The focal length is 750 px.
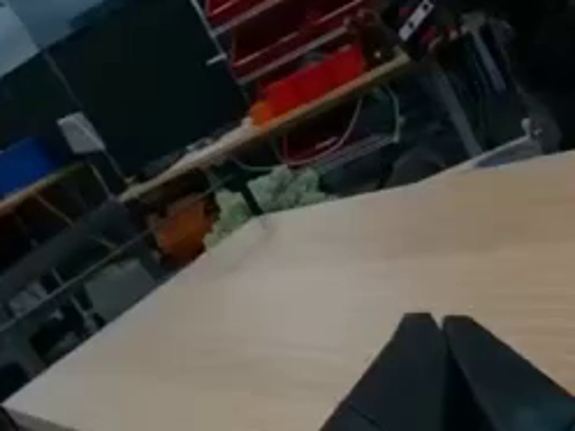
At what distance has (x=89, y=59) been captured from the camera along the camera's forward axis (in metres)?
3.777

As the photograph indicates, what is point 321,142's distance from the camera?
11.238 feet

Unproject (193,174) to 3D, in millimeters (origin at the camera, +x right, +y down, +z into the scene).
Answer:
(-431, -191, 3656)

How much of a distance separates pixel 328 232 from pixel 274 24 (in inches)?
130.82

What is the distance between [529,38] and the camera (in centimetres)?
65.9

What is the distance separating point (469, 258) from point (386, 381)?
19.5cm

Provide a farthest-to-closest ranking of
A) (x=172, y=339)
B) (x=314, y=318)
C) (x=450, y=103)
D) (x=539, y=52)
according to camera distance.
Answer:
(x=450, y=103) > (x=539, y=52) > (x=172, y=339) > (x=314, y=318)

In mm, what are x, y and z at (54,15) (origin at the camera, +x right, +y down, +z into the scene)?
(-1272, -1111, 4374)

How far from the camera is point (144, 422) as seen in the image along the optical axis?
29.3 centimetres

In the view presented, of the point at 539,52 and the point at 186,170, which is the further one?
the point at 186,170

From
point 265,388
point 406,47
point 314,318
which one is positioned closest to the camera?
point 265,388

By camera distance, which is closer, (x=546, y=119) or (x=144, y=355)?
(x=144, y=355)

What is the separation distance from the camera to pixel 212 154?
330.8 centimetres

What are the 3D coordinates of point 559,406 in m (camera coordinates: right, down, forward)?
(0.028, 0.019, 0.073)

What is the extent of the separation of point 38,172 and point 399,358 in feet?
12.436

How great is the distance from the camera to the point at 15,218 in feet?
12.148

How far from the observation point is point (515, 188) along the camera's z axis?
306 mm

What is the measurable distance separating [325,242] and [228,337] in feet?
0.264

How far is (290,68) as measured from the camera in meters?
3.607

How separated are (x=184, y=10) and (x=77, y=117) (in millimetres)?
719

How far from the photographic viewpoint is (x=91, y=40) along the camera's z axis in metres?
3.774

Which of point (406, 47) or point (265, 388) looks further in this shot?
point (406, 47)

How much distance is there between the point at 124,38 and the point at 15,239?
3.589 feet
